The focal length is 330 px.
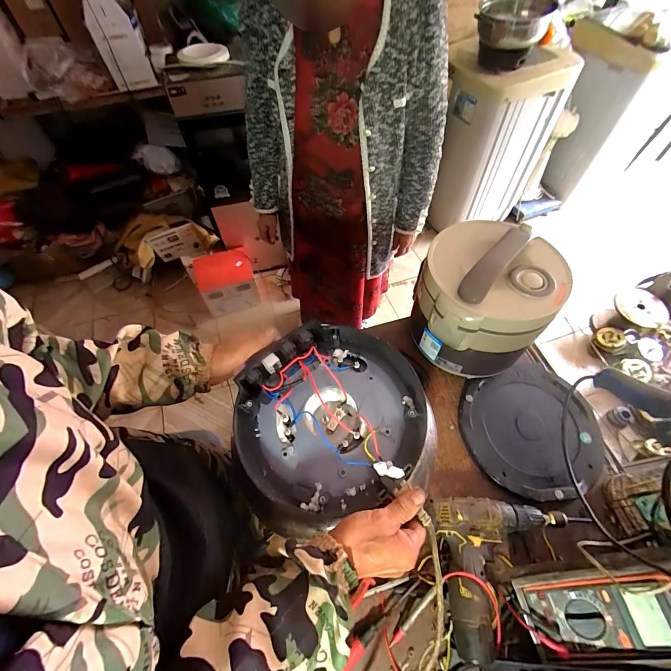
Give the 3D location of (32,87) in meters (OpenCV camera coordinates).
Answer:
(-1.199, -0.982, 1.311)

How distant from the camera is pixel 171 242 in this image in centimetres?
148.9

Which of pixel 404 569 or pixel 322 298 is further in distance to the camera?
pixel 322 298

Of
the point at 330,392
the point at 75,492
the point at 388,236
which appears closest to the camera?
the point at 75,492

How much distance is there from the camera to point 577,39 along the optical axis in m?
1.486

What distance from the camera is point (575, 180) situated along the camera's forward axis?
185.2 cm

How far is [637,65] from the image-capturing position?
1429 millimetres

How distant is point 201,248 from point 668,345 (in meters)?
2.224

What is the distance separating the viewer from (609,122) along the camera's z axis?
1635 millimetres

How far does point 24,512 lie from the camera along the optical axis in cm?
21.2

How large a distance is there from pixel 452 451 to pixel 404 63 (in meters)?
0.728

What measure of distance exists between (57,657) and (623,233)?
288.9 centimetres

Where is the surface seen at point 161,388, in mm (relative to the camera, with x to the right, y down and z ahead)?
(-225, 69, 428)

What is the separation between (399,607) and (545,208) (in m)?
2.146

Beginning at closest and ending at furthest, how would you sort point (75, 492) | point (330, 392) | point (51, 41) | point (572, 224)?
point (75, 492) < point (330, 392) < point (51, 41) < point (572, 224)

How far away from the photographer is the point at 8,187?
1.552 m

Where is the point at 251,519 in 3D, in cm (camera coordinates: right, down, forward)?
(-15.8, 34.7, 62.3)

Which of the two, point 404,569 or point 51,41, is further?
point 51,41

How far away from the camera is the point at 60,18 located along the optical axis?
145.4 cm

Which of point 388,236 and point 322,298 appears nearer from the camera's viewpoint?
point 388,236

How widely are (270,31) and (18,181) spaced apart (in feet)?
5.521

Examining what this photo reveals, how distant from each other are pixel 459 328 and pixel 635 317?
1544 mm

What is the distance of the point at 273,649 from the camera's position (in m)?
0.288
